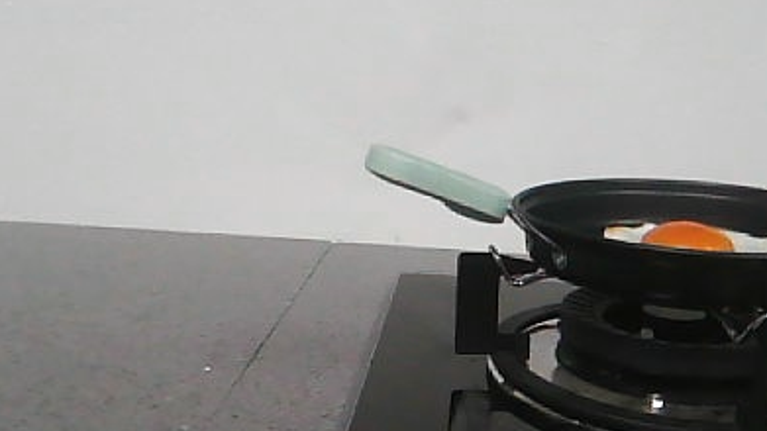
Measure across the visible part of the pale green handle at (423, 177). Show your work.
Real span ≈ 6.4 cm
Edges: (368, 155), (509, 213)
Apparent span = sqrt((509 - 368)^2 + (213 - 155)^2) = 152 px
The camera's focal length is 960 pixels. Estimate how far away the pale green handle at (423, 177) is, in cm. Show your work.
Distance = focal length * real span / apparent span = 960 * 6.4 / 152 = 40.4 cm
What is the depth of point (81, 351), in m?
0.484
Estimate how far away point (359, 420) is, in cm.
41.1
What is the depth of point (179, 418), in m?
0.412
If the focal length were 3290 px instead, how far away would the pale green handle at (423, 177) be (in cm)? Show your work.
Distance = focal length * real span / apparent span = 3290 * 6.4 / 152 = 138.5 cm
